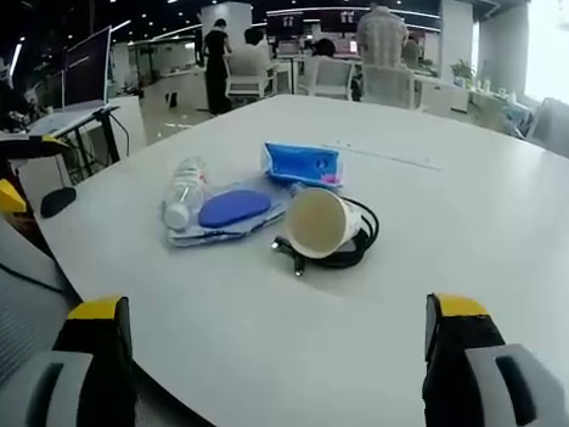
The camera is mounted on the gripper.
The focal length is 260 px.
Query: Hey, how wide's the paper cup in m?
Result: 0.072
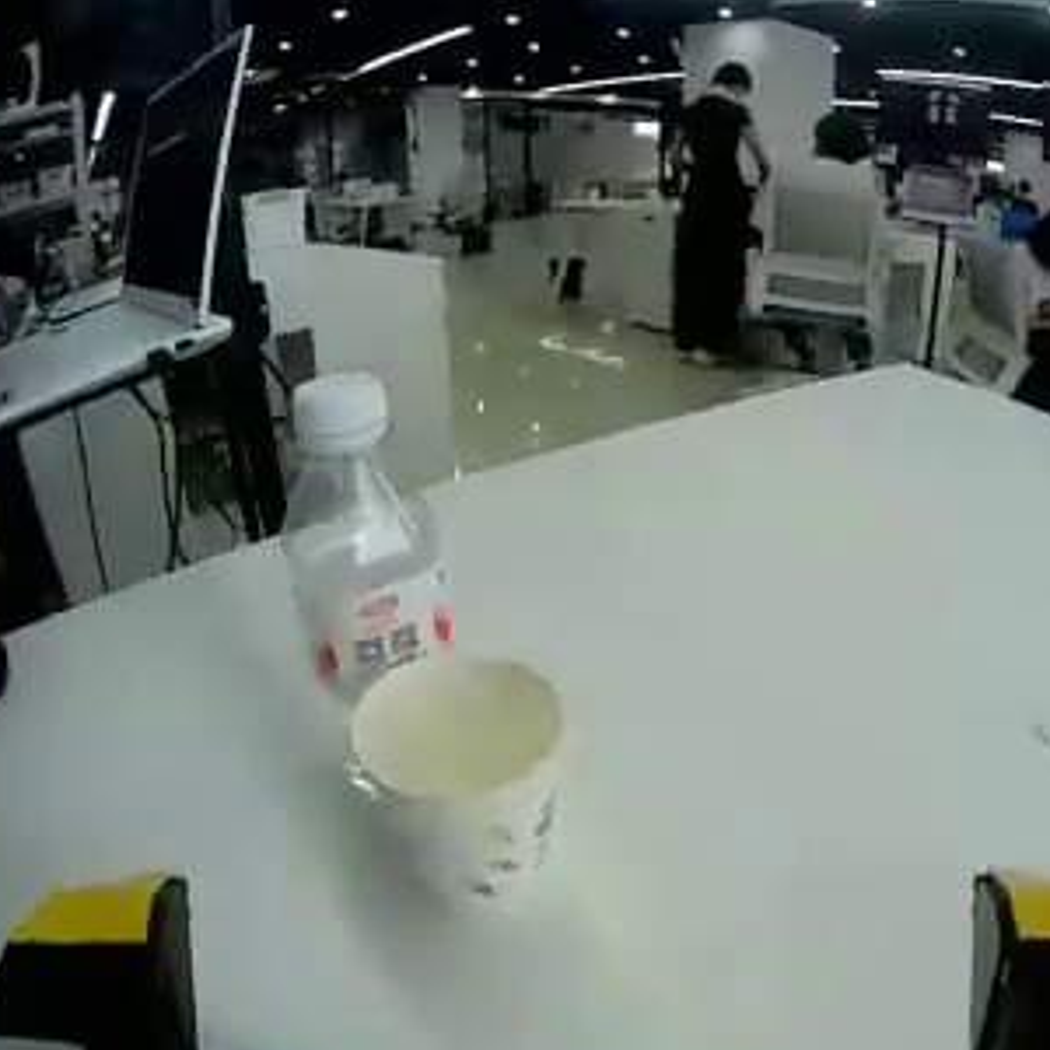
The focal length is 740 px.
Query: Hey, how wide's the cup at column 453, row 740 in m?
Result: 0.066
